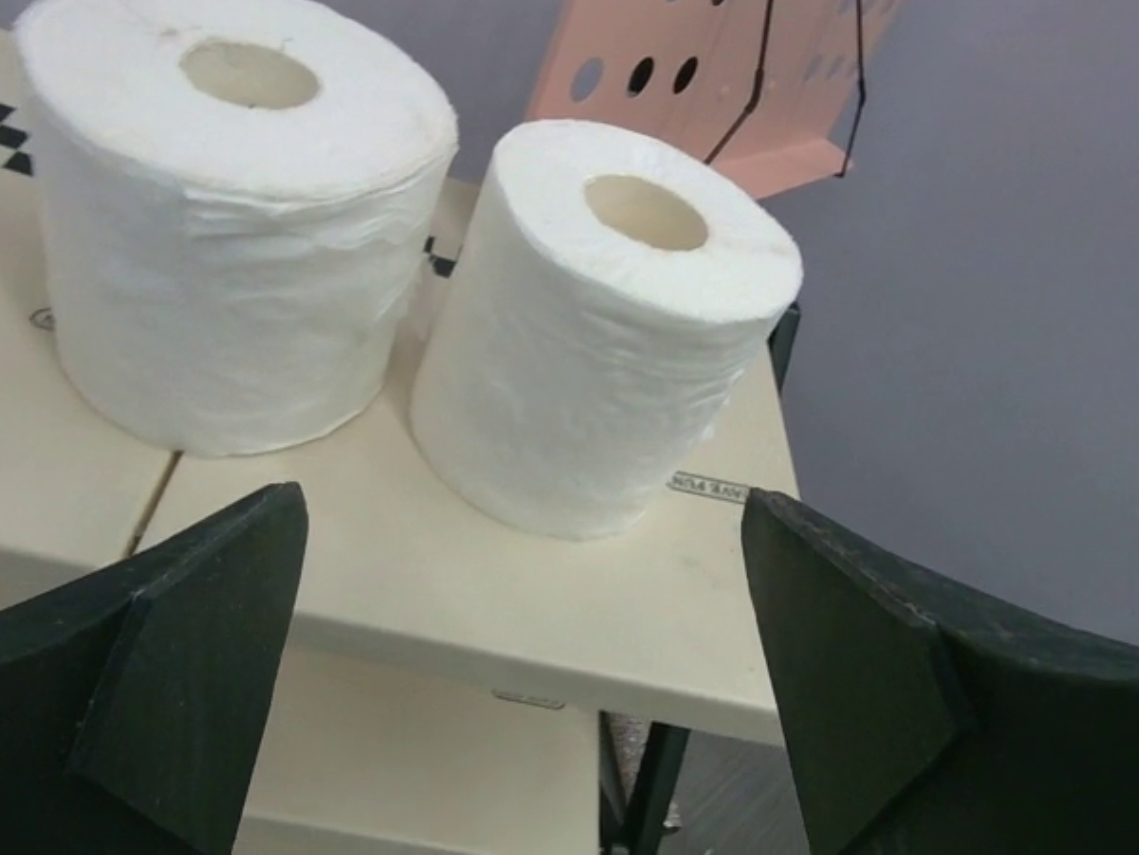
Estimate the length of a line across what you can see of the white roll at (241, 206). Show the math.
Physical size ≈ 10.8 cm
Edge pixels: (44, 232), (442, 180)
Size in the image = √((442 - 44)² + (232 - 180)²) = 401 px
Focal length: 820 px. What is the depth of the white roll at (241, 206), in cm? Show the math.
Distance = focal length × physical size / size in the image = 820 × 10.8 / 401 = 22.1 cm
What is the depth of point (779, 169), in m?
0.54
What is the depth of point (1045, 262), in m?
0.64
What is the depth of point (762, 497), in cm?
13.8
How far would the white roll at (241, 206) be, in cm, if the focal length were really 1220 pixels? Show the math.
Distance = focal length × physical size / size in the image = 1220 × 10.8 / 401 = 32.9 cm
